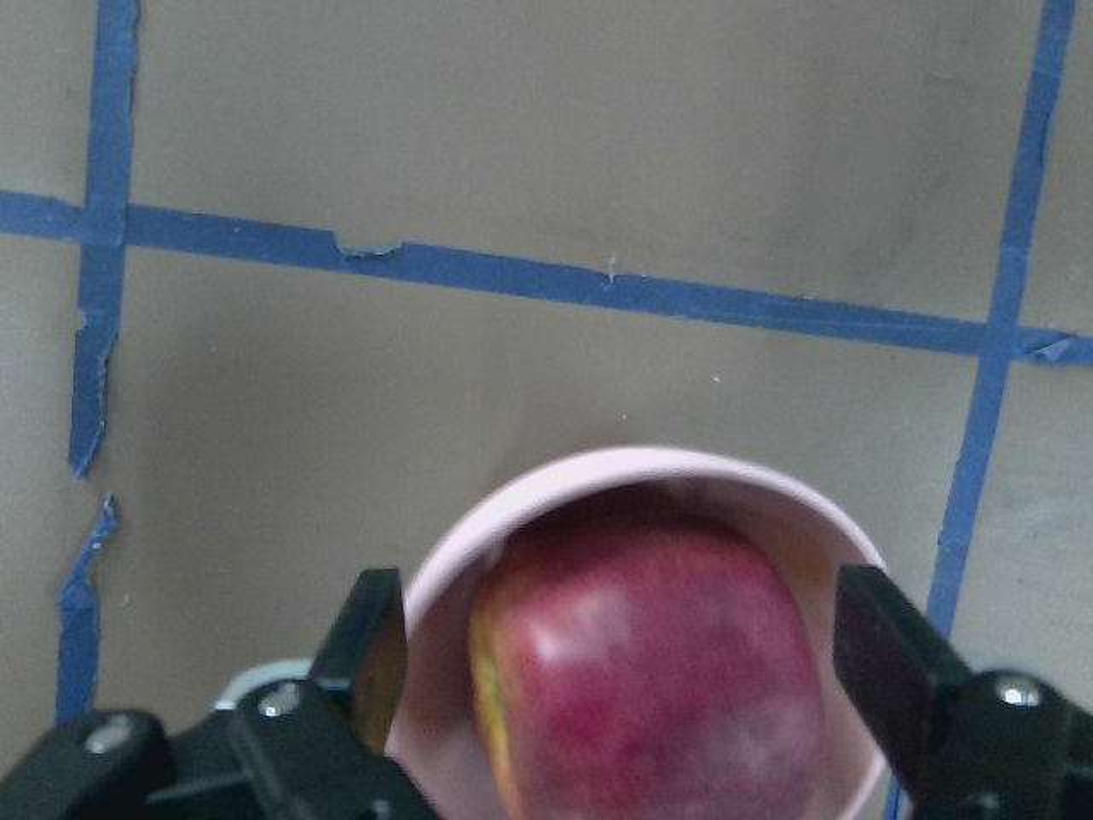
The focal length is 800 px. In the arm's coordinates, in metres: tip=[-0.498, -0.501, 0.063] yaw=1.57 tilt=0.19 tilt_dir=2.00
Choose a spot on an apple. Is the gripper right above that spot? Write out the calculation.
Apple: pixel (642, 667)
Going straight down, the gripper lands at: (612, 591)
Gap right in the image ≈ 0.005 m
Gap up in the image ≈ -0.013 m
Image right, in the arm's axes = (cos(yaw), sin(yaw)) = (cos(1.57), sin(1.57)) = (0.001, 1.000)
Image up, in the arm's axes = (-sin(yaw), cos(yaw)) = (-1.000, 0.001)
Move = gap right * image right + gap up * image up = 0.005 * (0.001, 1.000) + (-0.013) * (-1.000, 0.001) = (0.013, 0.005) m
Goal = tip + move = (-0.498, -0.501) + (0.013, 0.005) = (-0.485, -0.496) m
Distance to move = sqrt(0.013^2 + 0.005^2) = 0.014 m
Lined up (within 0.02 m)? 0.014 < 0.02, so yes
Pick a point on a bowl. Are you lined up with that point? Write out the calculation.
Bowl: pixel (791, 521)
Going straight down, the gripper lands at: (612, 591)
Gap right in the image ≈ 0.058 m
Gap up in the image ≈ 0.001 m
Image right, in the arm's axes = (cos(yaw), sin(yaw)) = (cos(1.57), sin(1.57)) = (0.001, 1.000)
Image up, in the arm's axes = (-sin(yaw), cos(yaw)) = (-1.000, 0.001)
Move = gap right * image right + gap up * image up = 0.058 * (0.001, 1.000) + 0.001 * (-1.000, 0.001) = (-0.001, 0.058) m
Goal = tip + move = (-0.498, -0.501) + (-0.001, 0.058) = (-0.499, -0.443) m
Distance to move = sqrt((-0.001)^2 + 0.058^2) = 0.058 m
Lined up (within 0.02 m)? 0.058 >= 0.02, so no
